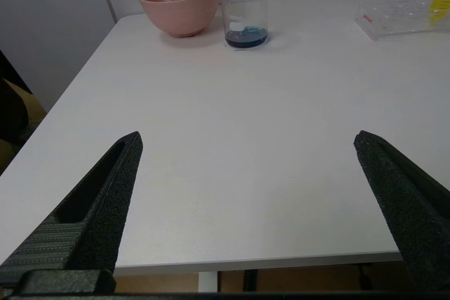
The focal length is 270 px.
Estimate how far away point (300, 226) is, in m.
0.223
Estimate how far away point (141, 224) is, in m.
0.239
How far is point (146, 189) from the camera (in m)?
0.265
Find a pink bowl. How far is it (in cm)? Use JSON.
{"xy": [180, 17], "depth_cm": 45.4}
